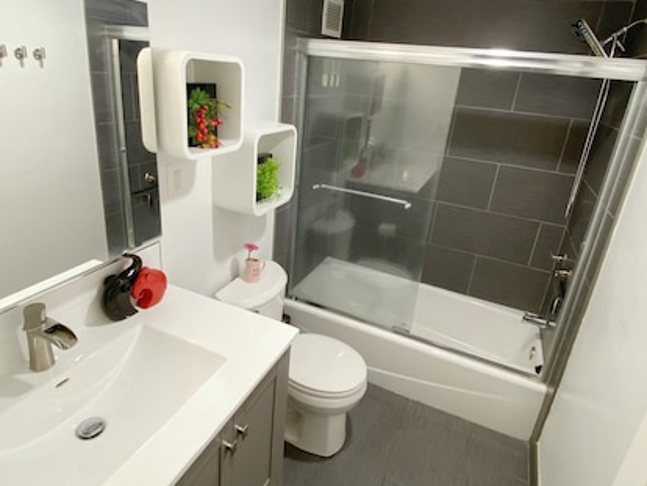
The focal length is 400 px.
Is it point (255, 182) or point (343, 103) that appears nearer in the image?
point (255, 182)

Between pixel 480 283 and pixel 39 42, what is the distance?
2488mm

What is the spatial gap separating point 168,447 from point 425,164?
188 cm

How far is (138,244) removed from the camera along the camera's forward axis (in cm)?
132

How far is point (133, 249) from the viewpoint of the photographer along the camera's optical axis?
1.30 m

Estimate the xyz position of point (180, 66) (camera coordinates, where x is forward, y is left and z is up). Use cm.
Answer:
(112, 42, 52)

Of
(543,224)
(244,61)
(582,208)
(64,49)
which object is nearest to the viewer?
(64,49)

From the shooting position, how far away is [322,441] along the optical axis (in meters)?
1.82

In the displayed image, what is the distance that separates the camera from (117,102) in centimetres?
112

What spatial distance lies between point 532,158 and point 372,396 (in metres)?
1.59

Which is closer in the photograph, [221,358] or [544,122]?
[221,358]

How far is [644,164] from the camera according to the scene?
4.31 feet

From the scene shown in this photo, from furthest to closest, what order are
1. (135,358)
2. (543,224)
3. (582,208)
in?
(543,224), (582,208), (135,358)

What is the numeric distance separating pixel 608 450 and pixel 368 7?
235 centimetres

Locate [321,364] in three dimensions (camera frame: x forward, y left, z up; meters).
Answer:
(1.78, 0.01, -0.52)

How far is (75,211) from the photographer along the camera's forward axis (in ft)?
3.65

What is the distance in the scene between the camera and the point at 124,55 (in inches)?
42.8

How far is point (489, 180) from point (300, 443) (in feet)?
5.74

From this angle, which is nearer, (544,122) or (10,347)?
(10,347)

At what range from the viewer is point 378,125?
88.4 inches

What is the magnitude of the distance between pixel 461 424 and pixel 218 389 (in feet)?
5.00

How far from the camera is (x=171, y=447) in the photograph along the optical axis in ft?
2.90

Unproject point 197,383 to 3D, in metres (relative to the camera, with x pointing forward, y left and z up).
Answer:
(1.16, 0.36, -0.39)
